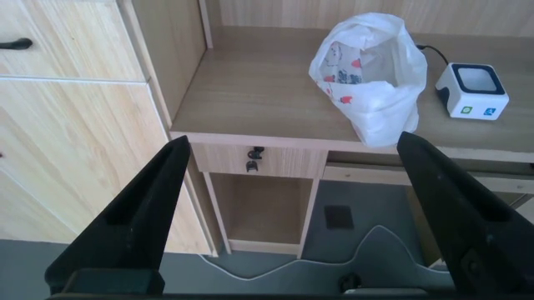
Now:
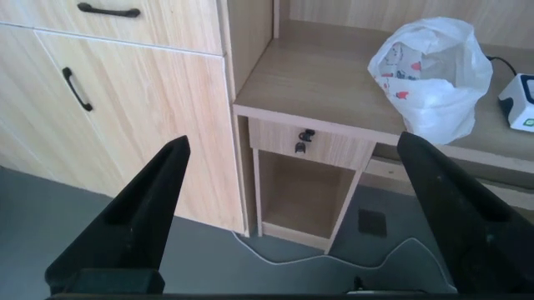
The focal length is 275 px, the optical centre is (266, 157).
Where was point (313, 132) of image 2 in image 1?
[262, 149]
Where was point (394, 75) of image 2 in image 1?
[336, 77]
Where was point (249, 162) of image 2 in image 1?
[201, 184]
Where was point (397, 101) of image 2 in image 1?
[342, 106]
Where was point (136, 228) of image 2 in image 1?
on the gripper
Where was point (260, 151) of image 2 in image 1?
[211, 173]
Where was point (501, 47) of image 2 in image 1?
[429, 34]
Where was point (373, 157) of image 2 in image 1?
[328, 163]
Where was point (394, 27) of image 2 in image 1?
[329, 23]
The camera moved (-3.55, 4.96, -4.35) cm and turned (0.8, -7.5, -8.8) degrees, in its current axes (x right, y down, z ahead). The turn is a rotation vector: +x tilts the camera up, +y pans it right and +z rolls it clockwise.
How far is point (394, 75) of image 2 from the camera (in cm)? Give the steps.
Match in image 1: (336, 77)
Lens distortion: small
Corrected for the turn = (336, 77) rotated by (-0.8, 7.5, 8.8) degrees = (387, 92)
Shift in y = 92 - 75 = 17 px
Pixels from centre = 92 - 157 = -65 px
Depth = (focal length * move down - pixels from centre * move ahead) / shift = (275 * 4.96 - (-65) * (-4.35)) / 17 = (1364 - 282.75) / 17 = 1081.25 / 17 = 63.6 cm
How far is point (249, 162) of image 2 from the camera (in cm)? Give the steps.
Match in image 1: (201, 184)
Lens distortion: small
Corrected for the turn = (201, 184) rotated by (-0.8, 7.5, 8.8) degrees = (234, 180)
Shift in y = 180 - 162 = 18 px
Pixels from centre = 180 - 157 = 23 px
Depth = (focal length * move down - pixels from centre * move ahead) / shift = (275 * 4.96 - 23 * (-4.35)) / 18 = (1364 - (-100.05)) / 18 = 1464.05 / 18 = 81.3 cm
